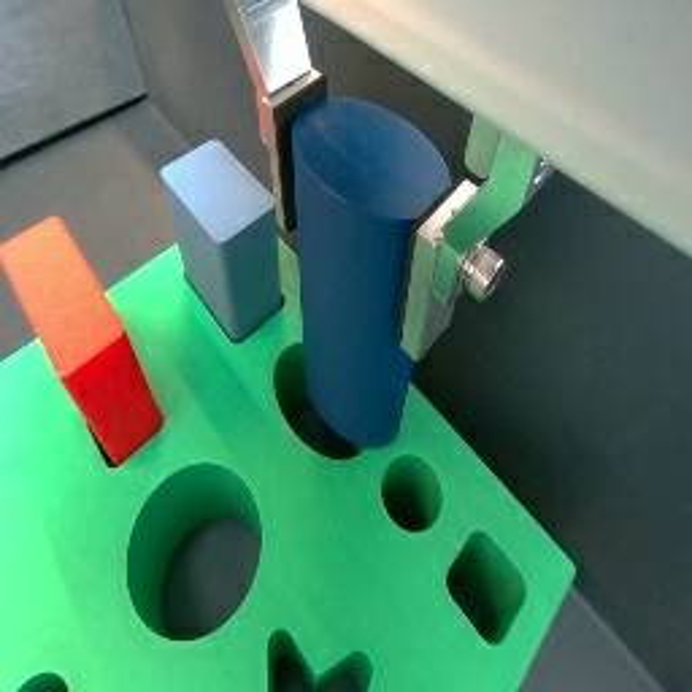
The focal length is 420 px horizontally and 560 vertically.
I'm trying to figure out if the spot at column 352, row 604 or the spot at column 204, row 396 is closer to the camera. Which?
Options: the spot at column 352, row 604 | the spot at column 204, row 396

the spot at column 352, row 604

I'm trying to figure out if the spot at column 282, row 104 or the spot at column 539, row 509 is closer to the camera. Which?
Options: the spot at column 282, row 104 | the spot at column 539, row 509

the spot at column 282, row 104

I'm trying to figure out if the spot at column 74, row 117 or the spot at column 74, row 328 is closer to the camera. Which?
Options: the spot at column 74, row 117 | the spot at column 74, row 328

the spot at column 74, row 328

